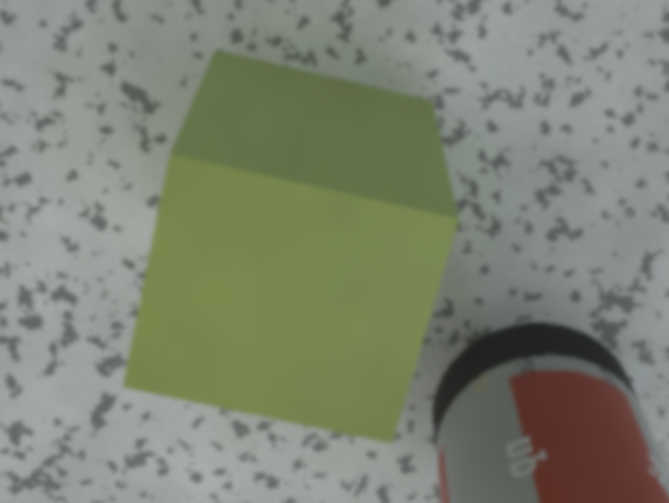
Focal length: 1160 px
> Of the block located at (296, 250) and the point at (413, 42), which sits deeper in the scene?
Probably the point at (413, 42).
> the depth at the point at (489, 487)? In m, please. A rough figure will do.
Somewhere near 0.22 m.
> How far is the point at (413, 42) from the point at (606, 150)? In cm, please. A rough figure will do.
Approximately 5 cm.
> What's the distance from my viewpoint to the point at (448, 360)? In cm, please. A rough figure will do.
It's 27 cm away.
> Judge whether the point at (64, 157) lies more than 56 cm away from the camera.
No.
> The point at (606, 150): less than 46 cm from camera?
Yes.
